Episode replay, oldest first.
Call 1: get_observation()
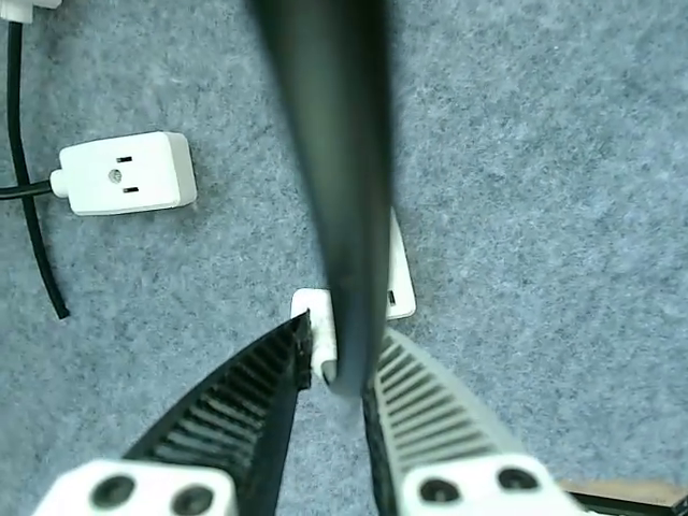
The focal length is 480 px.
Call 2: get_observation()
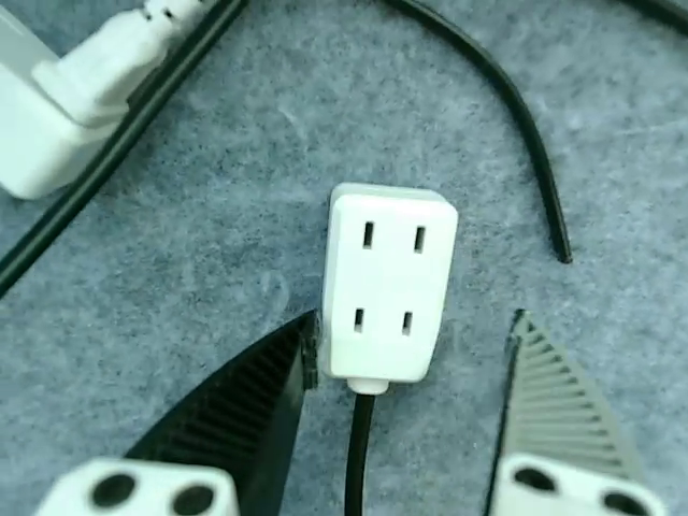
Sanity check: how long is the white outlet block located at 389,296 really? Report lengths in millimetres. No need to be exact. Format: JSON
{"answer_mm": 52}
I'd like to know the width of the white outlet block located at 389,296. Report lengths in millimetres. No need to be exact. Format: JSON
{"answer_mm": 29}
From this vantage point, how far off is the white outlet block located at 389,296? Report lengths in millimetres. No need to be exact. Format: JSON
{"answer_mm": 114}
